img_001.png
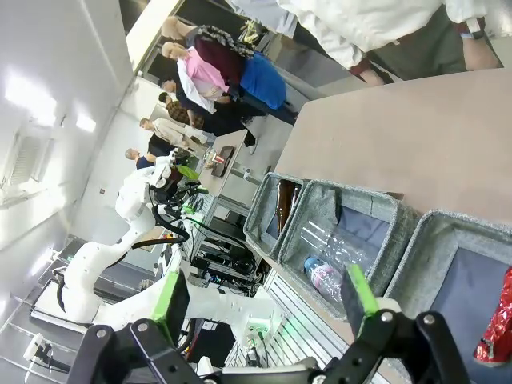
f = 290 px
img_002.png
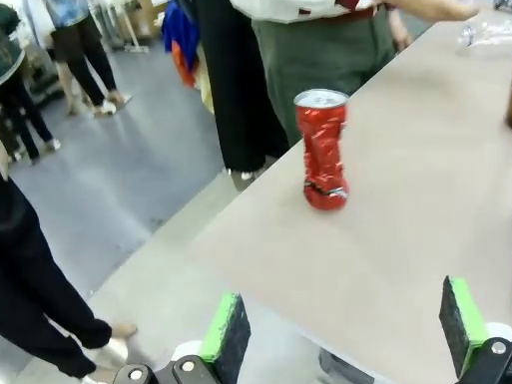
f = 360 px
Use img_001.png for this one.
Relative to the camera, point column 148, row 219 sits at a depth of 0.97m.
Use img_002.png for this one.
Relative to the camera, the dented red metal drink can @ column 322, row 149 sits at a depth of 0.36m.
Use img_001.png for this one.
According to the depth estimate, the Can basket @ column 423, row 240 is 0.39m from the camera.
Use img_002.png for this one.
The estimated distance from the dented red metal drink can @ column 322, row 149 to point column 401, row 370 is 0.22m.
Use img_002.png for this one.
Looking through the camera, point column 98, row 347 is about 1.19m away.
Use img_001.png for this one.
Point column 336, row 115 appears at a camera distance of 0.87m.
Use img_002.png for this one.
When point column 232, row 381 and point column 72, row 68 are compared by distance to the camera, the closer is point column 232, row 381.
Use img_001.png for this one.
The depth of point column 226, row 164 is 2.28m.
